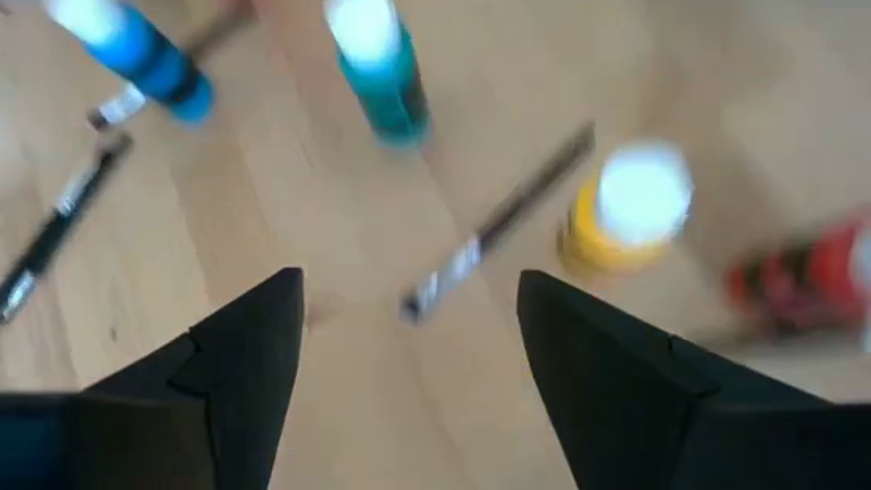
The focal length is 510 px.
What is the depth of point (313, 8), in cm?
32.6
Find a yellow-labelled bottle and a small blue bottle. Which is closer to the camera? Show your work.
Yellow-labelled bottle: pixel (629, 210), depth ≈ 15.7 cm
Small blue bottle: pixel (125, 43), depth ≈ 25.5 cm
Compare the depths: 15.7 < 25.5
Closer to the camera: yellow-labelled bottle
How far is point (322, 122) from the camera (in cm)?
30.2
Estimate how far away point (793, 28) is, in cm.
25.5
